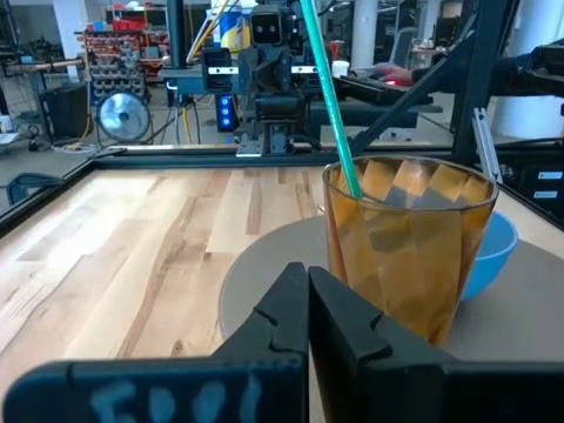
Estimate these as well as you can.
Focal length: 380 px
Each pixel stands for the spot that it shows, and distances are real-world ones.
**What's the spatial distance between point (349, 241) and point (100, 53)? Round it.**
4.11 m

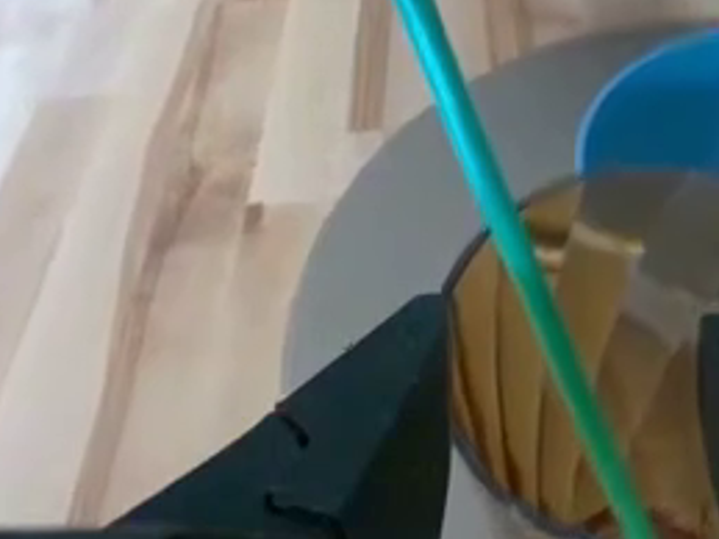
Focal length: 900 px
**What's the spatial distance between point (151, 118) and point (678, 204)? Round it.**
0.36 m

